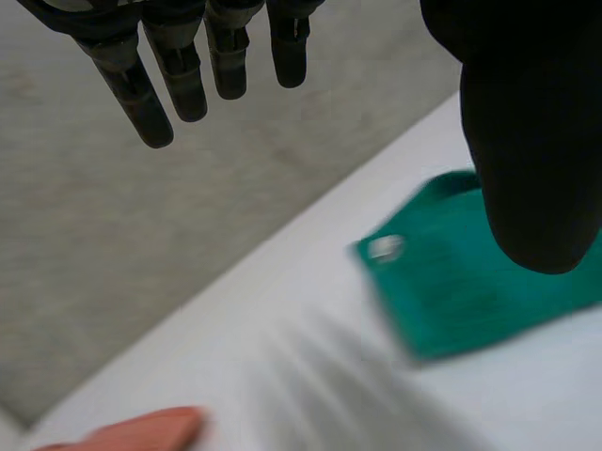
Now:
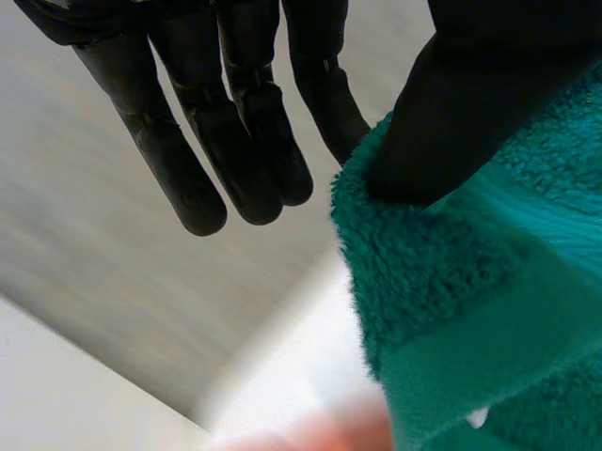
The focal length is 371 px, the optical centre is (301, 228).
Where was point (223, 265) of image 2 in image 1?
[98, 277]
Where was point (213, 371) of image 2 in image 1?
[66, 385]
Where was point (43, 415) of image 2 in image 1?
out of view
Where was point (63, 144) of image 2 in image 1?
out of view
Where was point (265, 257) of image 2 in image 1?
[144, 277]
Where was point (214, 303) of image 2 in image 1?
[81, 314]
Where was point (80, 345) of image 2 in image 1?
out of view
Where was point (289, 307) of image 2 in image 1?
[158, 329]
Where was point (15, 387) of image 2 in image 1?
out of view
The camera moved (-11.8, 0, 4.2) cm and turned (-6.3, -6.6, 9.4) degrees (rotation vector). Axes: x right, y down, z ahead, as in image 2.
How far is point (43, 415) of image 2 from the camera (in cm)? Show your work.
In image 1: out of view, so can't triangulate
Estimated depth ≈ 39.6 cm
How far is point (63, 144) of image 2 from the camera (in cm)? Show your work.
In image 1: out of view, so can't triangulate
Estimated depth ≈ 49.0 cm
